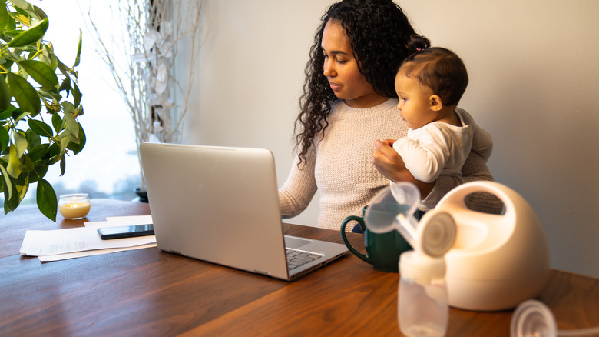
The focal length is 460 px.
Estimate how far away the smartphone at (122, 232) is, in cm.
116.0
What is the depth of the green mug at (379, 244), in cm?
81.2
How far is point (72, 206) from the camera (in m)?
1.404
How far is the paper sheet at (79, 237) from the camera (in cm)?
108.1
